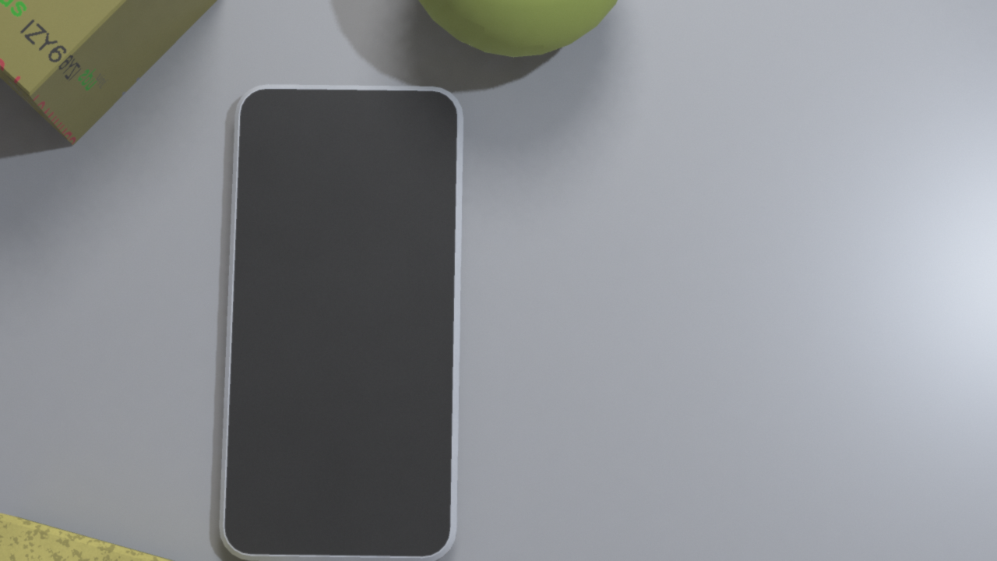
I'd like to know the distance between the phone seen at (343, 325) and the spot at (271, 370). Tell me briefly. Estimated: 28mm.
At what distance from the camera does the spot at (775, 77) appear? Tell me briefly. Somewhere near 659mm.
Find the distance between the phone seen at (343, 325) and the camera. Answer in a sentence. I'd estimate 635mm.
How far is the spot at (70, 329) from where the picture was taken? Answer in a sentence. It's about 643mm away.
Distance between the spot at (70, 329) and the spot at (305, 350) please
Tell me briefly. Somewhere around 81mm.
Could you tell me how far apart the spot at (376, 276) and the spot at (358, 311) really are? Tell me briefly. About 13mm.
